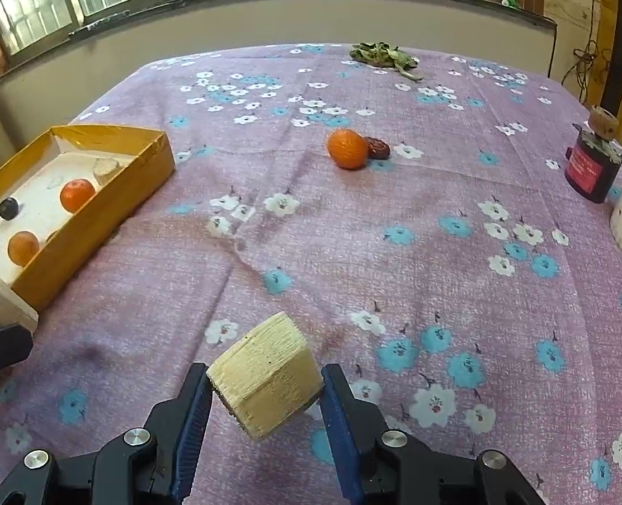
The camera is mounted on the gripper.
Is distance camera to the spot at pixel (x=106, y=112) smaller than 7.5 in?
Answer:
no
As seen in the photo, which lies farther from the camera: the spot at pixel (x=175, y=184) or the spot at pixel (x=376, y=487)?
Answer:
the spot at pixel (x=175, y=184)
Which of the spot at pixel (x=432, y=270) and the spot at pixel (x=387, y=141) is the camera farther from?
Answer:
the spot at pixel (x=387, y=141)
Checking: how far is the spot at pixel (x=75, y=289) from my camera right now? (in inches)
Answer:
roughly 8.4 in
